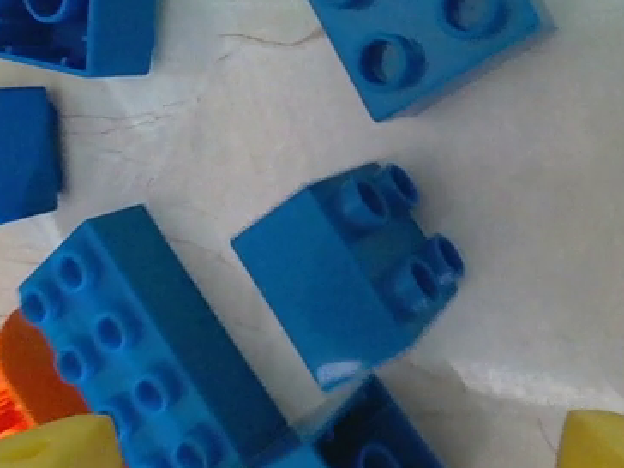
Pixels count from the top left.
Roughly how far is the spot at pixel (24,259) from the spot at pixel (98,151) in the actual scene? No need to be exact. Answer: 4 cm
Out of the spot at pixel (98,151) and the spot at pixel (535,52), which one is the farther away? Answer: The spot at pixel (98,151)
Distance from the spot at pixel (535,52) to the spot at pixel (228,14)? No need to be exact. Answer: 7 cm
